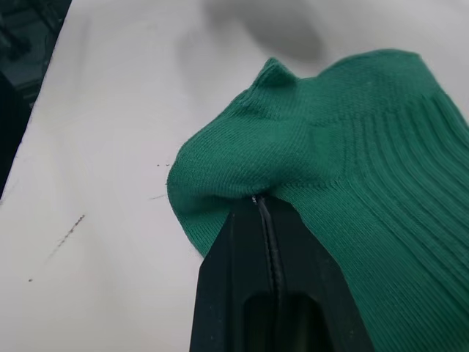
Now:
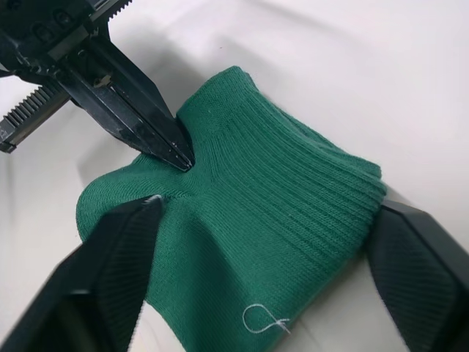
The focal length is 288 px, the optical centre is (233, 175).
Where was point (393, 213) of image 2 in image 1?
on the gripper
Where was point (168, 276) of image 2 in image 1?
hidden
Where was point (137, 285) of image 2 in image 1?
on the gripper
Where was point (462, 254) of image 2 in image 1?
on the gripper
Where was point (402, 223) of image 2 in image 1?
on the gripper
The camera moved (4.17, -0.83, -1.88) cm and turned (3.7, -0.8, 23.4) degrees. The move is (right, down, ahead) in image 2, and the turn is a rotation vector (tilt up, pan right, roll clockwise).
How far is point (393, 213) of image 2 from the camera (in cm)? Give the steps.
Same point in image 1: it moves with the camera, so can't triangulate
Depth ~ 8.0 cm
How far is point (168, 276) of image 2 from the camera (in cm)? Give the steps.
Same point in image 1: hidden, so can't triangulate
Depth ~ 10.6 cm
